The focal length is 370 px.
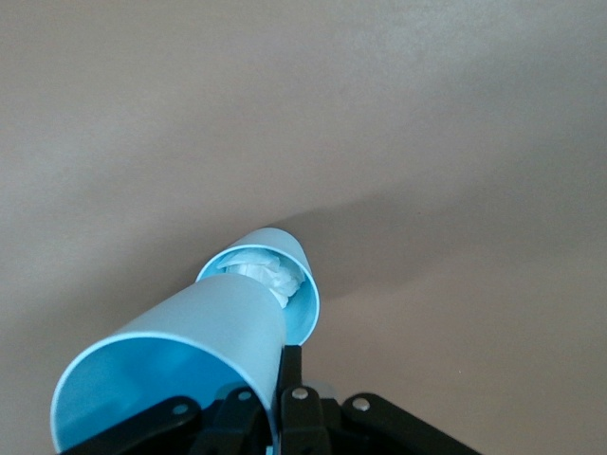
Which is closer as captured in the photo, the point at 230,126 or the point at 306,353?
the point at 230,126

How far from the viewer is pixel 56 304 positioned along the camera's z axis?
1.040 ft

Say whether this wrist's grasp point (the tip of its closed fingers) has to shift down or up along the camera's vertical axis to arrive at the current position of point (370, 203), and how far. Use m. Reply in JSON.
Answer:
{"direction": "up", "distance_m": 0.080}

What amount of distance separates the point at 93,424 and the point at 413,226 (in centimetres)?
23.7

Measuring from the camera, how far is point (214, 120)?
272 millimetres

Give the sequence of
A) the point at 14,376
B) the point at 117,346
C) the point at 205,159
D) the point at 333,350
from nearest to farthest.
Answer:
the point at 117,346
the point at 205,159
the point at 333,350
the point at 14,376

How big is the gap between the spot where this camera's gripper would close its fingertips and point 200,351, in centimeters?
5.6

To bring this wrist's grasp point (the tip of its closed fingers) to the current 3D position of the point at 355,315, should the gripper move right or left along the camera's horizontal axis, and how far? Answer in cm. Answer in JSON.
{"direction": "right", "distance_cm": 5.2}

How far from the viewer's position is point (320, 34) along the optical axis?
257 mm

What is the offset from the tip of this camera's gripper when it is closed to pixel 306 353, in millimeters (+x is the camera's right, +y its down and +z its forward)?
(12, 48, 153)

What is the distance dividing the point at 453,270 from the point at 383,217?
7.4cm

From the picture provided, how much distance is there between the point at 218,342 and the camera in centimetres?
11.8

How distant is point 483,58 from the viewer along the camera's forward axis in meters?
0.256

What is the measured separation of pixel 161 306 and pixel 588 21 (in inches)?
12.59

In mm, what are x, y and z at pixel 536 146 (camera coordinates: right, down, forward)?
(171, -61, 270)

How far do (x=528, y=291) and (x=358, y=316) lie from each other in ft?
0.463

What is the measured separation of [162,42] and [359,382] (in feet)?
1.032

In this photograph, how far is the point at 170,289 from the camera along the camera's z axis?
30.9 cm

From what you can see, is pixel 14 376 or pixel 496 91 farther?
pixel 14 376

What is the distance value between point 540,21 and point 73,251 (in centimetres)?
39.3

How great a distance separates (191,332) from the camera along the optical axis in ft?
0.386

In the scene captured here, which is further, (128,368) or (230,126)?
(230,126)

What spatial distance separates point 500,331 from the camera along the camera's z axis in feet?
1.014

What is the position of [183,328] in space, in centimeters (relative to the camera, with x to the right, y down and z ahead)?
(-4.0, 3.2, 11.9)

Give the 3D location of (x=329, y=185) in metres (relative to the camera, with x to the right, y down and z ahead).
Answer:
(0.018, -0.034, 0.283)

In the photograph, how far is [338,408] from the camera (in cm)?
11.6

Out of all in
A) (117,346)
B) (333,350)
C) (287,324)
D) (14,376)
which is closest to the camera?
(117,346)
